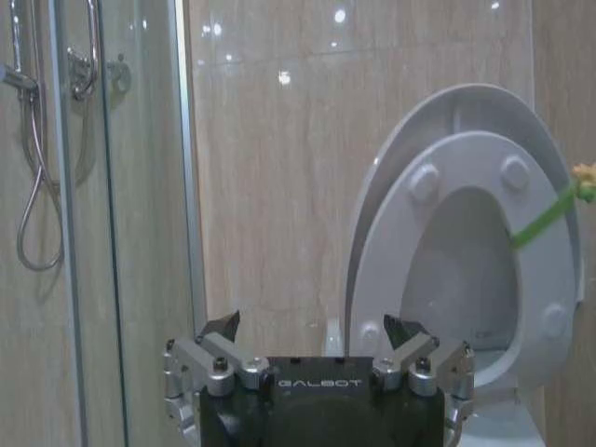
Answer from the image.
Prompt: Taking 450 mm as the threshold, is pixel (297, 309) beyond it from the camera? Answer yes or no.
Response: Yes

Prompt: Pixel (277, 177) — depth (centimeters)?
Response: Around 94.0 cm

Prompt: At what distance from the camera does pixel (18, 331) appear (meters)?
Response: Around 0.978 m

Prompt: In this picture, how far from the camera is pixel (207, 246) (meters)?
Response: Around 0.936 m

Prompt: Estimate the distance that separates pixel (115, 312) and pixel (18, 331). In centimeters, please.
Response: Around 63.6 cm

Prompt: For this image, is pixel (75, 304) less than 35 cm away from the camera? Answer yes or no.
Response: No

